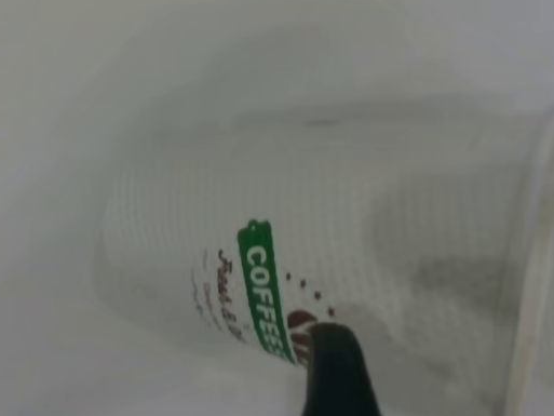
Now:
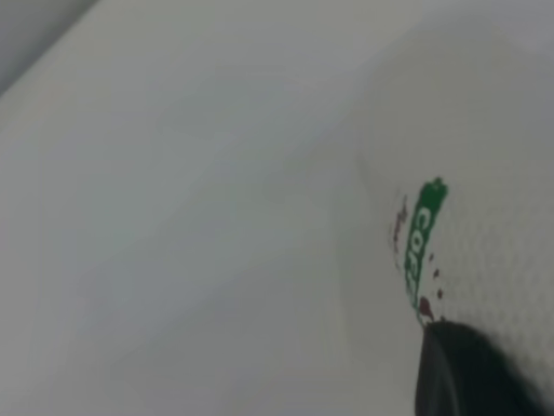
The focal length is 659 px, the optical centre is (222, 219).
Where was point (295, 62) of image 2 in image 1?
[59, 83]
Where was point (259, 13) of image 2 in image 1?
[21, 33]
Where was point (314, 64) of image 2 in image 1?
[78, 86]
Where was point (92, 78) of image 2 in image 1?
out of view
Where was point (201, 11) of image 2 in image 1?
out of view
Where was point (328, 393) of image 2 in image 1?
[106, 400]
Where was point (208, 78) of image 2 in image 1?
out of view
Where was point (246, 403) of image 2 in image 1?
out of view
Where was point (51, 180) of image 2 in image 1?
out of view
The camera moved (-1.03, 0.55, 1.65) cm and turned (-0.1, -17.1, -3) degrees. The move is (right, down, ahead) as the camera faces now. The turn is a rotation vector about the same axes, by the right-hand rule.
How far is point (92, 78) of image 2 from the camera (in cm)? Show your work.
Same point in image 1: out of view, so can't triangulate
Depth by eye ~ 36.2 cm
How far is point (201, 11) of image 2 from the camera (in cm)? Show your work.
Same point in image 1: out of view, so can't triangulate
Depth by eye ~ 31.7 cm
